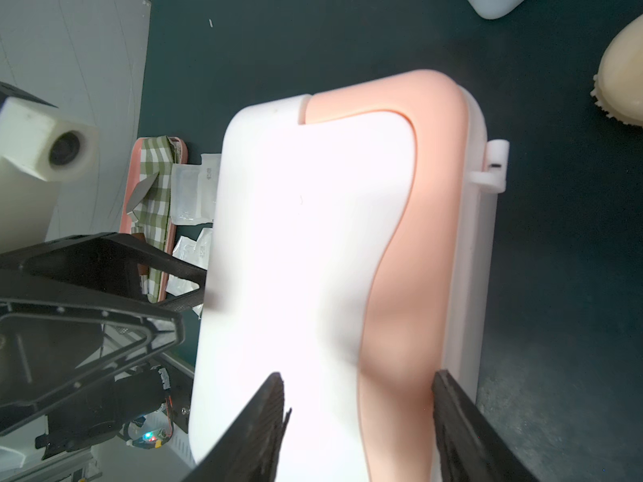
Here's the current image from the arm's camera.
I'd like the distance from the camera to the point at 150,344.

159 mm.

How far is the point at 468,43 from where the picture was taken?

236 mm.

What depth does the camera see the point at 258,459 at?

81 mm.

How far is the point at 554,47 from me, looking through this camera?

194 mm.

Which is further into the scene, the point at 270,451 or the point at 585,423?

The point at 585,423.

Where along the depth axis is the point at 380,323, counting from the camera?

101 mm.

